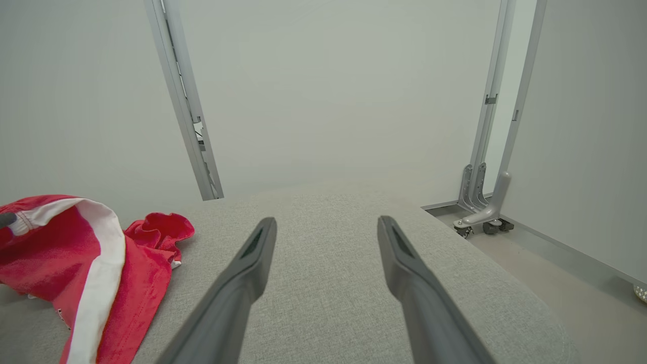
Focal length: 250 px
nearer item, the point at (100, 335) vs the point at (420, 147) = point at (100, 335)
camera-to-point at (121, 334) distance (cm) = 22
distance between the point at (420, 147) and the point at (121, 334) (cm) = 94
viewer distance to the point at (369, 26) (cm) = 74
